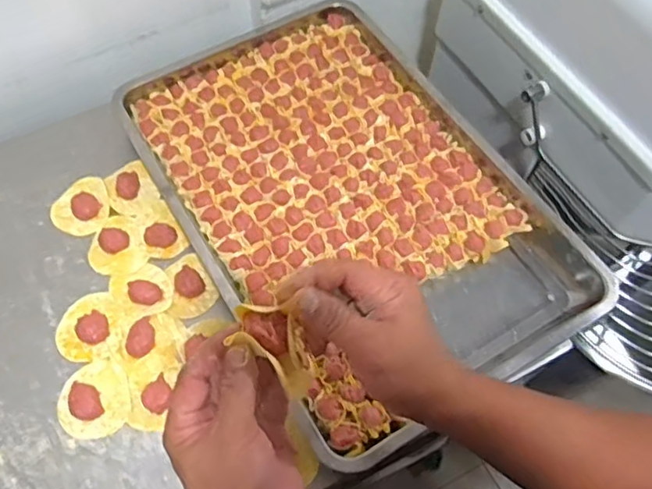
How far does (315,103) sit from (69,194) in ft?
1.151

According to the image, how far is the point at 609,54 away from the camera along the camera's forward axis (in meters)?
0.761

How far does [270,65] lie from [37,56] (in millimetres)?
315

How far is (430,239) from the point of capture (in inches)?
28.16

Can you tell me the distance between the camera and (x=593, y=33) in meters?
0.763

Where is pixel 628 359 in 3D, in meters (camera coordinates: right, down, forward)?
(0.437, 0.167, 0.860)

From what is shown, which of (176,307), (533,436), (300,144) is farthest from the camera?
(300,144)

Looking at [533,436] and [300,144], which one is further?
[300,144]

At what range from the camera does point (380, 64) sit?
0.851 m

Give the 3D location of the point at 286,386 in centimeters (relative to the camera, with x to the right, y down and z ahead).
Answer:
(-2.6, 9.5, 38.4)

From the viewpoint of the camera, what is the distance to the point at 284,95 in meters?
0.817

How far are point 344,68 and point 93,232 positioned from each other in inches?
16.46

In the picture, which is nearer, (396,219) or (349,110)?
(396,219)

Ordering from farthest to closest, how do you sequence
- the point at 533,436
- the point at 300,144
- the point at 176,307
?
the point at 300,144, the point at 176,307, the point at 533,436

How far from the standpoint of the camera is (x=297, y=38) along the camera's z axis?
2.863ft

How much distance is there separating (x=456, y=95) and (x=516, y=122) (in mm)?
148

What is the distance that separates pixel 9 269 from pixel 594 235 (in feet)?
2.584

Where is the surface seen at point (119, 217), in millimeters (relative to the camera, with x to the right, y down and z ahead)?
(-268, -35, 748)

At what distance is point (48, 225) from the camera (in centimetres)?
74.0

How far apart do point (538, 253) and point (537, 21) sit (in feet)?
1.096

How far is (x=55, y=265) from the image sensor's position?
71.3cm

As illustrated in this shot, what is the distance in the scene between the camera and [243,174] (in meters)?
0.753
